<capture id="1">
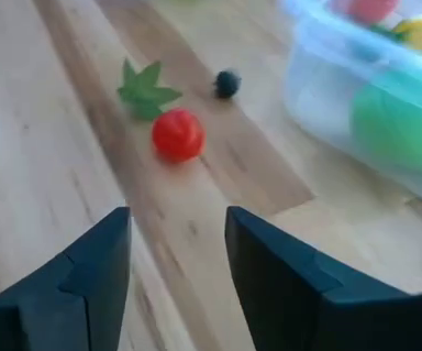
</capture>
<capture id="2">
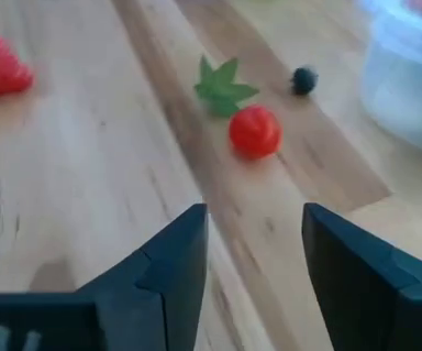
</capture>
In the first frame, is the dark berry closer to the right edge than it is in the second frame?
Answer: no
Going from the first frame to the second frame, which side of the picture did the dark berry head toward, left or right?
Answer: right
